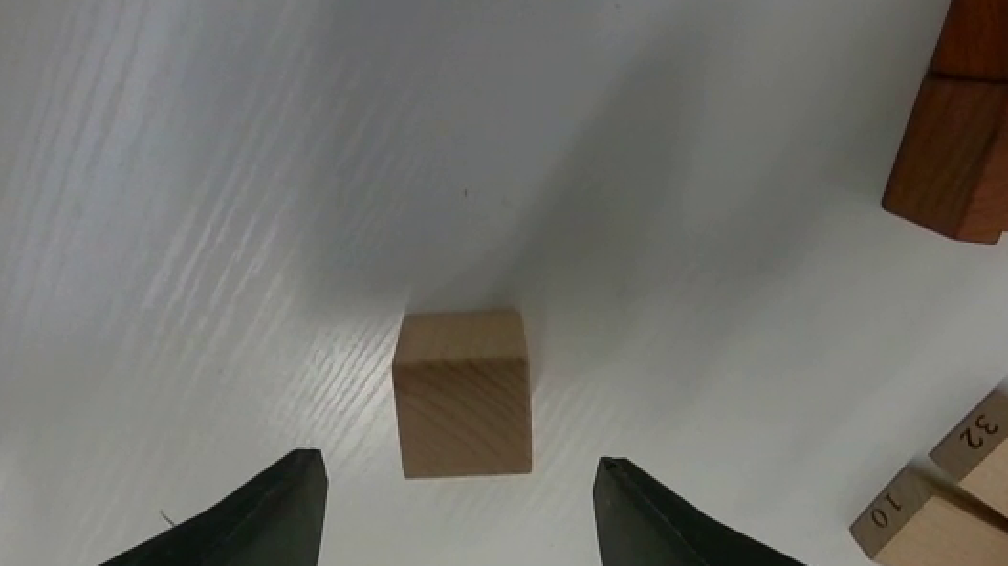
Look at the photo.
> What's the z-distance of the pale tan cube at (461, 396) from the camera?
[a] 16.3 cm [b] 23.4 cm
a
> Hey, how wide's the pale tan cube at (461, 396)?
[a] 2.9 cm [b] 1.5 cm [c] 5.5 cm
a
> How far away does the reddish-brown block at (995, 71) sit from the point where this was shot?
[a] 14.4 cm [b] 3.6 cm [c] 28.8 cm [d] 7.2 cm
a
